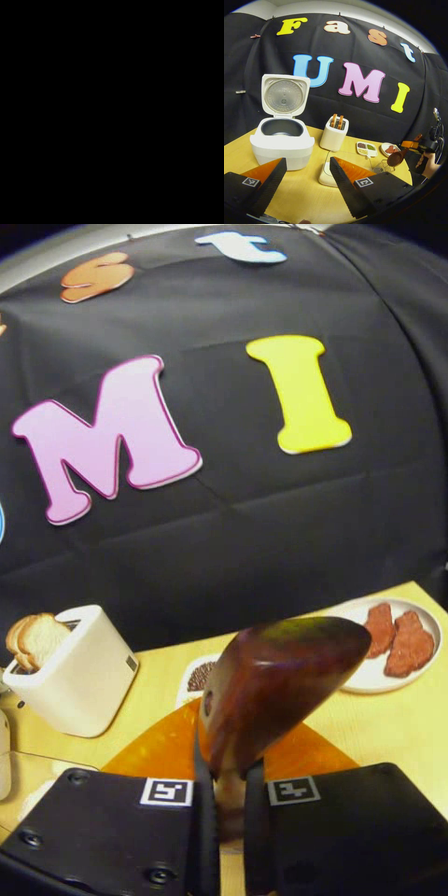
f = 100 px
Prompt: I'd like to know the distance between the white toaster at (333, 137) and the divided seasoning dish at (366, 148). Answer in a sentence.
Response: Going straight from the white toaster at (333, 137) to the divided seasoning dish at (366, 148) covers 294 millimeters.

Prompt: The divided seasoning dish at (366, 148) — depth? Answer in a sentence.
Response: The range from the camera to the divided seasoning dish at (366, 148) is 628 millimeters.

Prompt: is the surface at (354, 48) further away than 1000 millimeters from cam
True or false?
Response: False.

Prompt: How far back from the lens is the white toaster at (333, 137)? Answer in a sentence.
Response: From where the picture was taken, the white toaster at (333, 137) is about 503 millimeters away.

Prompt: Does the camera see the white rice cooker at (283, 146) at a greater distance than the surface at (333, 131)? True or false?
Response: False.

